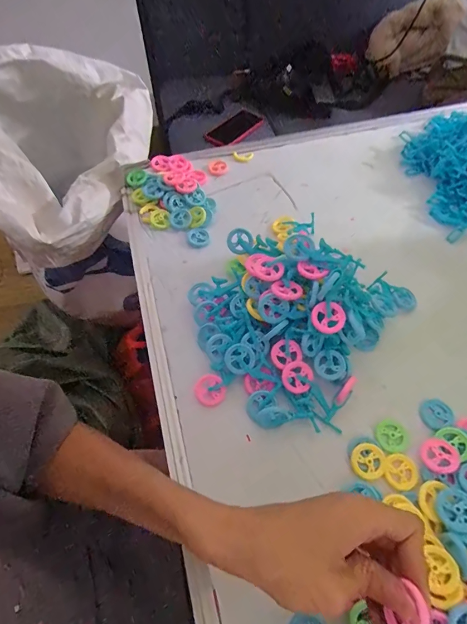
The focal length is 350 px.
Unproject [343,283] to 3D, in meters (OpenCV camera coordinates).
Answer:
(0.101, -0.026, 0.321)

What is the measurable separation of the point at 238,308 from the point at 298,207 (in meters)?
0.202

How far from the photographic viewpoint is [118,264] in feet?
2.204

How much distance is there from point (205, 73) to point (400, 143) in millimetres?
503

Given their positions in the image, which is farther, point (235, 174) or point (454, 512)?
point (235, 174)

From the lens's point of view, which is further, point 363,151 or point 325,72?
point 325,72

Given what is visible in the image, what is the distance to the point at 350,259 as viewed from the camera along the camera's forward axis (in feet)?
1.075

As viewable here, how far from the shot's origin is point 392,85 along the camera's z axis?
1.063 m

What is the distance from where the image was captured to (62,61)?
0.633 metres

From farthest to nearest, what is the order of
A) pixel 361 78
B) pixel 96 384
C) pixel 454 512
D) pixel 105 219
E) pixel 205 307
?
1. pixel 361 78
2. pixel 96 384
3. pixel 105 219
4. pixel 205 307
5. pixel 454 512

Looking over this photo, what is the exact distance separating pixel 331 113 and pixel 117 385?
1.007 metres

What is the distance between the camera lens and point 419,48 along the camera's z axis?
101.3cm

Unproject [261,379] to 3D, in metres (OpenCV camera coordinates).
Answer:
(0.027, 0.067, 0.341)

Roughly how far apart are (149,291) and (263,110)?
811 mm

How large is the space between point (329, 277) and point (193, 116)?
2.474 ft

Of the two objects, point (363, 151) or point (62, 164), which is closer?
point (363, 151)

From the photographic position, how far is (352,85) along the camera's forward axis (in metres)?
1.034

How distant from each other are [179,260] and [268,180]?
19.1 centimetres

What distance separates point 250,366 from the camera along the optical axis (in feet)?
1.125

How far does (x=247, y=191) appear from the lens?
0.503 metres

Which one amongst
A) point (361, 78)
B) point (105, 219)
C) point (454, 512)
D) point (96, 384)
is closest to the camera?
point (454, 512)

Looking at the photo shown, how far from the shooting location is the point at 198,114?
88.8 centimetres

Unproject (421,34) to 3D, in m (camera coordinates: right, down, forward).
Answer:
(0.533, -0.786, 0.987)
